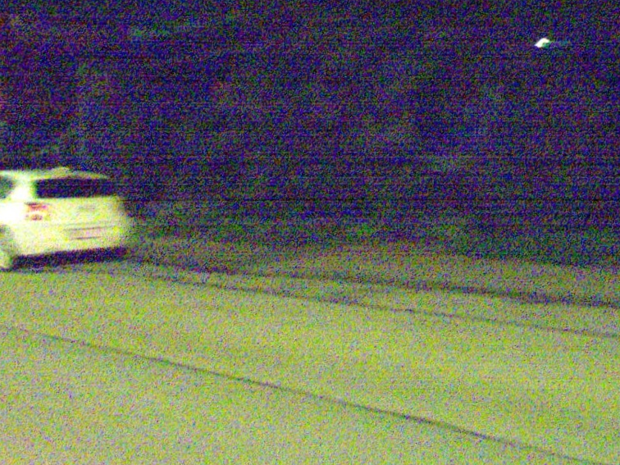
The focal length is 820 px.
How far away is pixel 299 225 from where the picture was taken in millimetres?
13997

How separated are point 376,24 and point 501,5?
91.1 inches

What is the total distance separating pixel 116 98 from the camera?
29.9 m

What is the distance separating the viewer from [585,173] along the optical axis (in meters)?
10.8

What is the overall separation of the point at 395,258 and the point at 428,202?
1421 millimetres

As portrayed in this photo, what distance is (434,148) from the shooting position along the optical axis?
25.4 meters

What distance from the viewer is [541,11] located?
1201cm

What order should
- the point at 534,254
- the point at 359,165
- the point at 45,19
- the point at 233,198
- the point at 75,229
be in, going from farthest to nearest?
1. the point at 45,19
2. the point at 233,198
3. the point at 359,165
4. the point at 75,229
5. the point at 534,254

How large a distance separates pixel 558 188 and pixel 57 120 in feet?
91.1

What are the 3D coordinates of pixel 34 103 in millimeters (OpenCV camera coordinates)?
(-10730, -5037, 34078)

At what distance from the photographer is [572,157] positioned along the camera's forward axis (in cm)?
1057

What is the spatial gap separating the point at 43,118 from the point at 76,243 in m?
23.7

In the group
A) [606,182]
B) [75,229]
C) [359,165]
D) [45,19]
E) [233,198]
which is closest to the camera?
[606,182]

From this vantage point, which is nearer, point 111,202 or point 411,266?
point 411,266

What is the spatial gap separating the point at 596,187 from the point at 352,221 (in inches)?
185

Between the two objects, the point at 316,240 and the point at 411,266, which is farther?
the point at 316,240

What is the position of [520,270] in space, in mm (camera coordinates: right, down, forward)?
(2654, 473, 10162)

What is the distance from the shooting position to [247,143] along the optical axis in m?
16.0

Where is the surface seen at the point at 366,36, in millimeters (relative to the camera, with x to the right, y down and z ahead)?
(773, -2616, 11084)

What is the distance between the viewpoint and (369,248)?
12676 millimetres

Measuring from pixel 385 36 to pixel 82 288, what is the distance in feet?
16.6

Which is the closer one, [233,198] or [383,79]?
[383,79]

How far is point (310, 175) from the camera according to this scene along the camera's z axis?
13922 mm
